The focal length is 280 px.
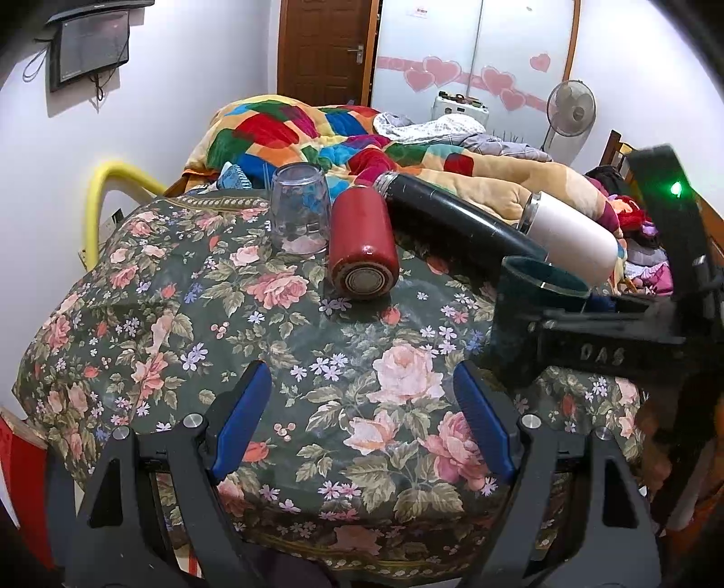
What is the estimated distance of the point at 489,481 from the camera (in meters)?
0.15

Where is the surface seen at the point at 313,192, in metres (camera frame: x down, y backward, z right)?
(-0.099, -0.265, -0.049)

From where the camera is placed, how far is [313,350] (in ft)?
0.72

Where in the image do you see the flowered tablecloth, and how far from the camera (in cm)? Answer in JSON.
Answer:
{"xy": [226, 317], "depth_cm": 23.6}

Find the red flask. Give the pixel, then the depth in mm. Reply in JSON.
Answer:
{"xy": [362, 242], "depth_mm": 223}

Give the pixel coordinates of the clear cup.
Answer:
(299, 209)

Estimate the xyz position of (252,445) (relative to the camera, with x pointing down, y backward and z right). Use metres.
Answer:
(0.109, -0.164, -0.078)

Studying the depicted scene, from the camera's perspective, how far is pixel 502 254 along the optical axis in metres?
0.24

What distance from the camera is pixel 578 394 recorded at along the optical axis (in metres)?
0.20

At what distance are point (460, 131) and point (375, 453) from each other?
0.96 m

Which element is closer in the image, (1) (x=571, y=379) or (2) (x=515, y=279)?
(2) (x=515, y=279)

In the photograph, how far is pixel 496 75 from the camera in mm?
1419

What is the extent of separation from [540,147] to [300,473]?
2.34m

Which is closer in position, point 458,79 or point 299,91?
point 458,79

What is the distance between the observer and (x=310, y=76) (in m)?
2.06

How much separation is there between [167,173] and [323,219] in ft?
4.95

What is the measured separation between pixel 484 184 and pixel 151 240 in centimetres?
74.5

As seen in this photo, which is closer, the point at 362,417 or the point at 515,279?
the point at 515,279

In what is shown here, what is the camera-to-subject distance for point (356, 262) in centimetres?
21.8

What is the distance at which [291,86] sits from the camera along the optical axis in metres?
2.13
